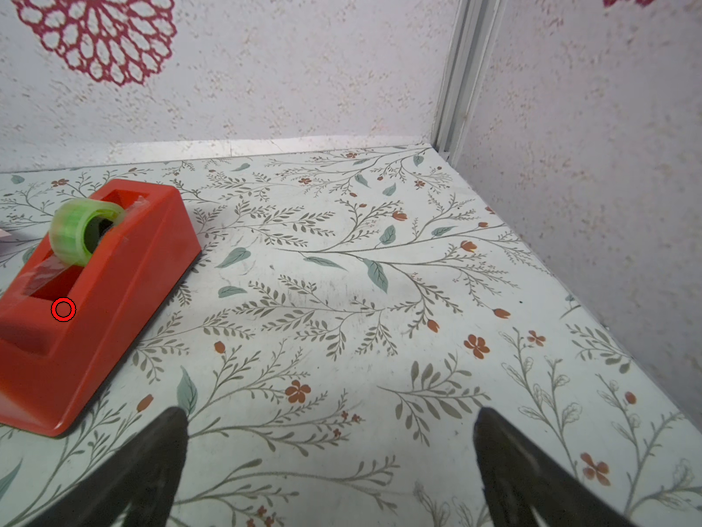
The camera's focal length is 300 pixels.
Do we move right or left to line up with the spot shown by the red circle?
left
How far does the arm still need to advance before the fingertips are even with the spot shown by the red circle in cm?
7.2 cm
